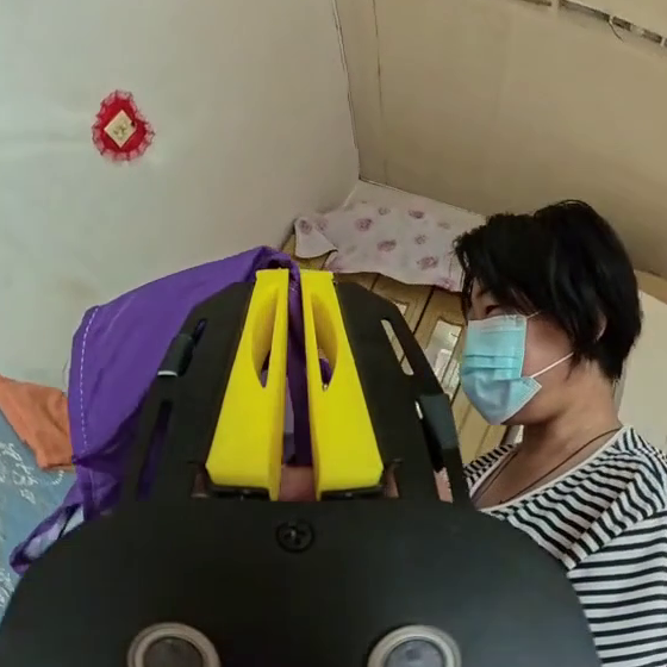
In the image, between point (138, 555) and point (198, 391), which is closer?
point (138, 555)

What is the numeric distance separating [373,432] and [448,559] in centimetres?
3.2

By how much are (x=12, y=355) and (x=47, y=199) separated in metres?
0.65

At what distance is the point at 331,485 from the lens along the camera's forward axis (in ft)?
0.22

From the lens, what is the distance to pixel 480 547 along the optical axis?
0.05 m

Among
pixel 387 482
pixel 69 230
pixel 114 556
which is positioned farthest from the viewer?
pixel 69 230

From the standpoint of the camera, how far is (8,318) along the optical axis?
0.86 meters

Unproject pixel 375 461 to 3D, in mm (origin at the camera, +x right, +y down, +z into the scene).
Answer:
(9, 28, 70)

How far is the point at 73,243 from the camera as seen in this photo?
3.098 feet

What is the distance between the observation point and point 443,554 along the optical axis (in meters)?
0.05

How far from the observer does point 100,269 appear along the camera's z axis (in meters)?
1.10

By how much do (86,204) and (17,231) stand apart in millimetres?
269

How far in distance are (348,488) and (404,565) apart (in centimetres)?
2.1

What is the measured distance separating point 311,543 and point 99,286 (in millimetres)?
1451

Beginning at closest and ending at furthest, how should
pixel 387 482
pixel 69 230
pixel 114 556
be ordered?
1. pixel 114 556
2. pixel 387 482
3. pixel 69 230

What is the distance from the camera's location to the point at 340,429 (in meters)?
0.07

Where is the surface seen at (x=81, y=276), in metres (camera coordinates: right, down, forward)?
(-0.972, -0.192, 1.048)

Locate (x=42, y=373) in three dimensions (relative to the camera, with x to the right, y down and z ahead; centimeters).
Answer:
(-122.6, 21.9, 108.7)

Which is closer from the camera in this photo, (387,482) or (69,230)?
(387,482)

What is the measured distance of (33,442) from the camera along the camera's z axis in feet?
2.54

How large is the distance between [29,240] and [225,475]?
1.28m

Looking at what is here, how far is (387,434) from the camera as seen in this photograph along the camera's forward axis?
0.245ft

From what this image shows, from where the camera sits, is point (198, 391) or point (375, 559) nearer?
point (375, 559)
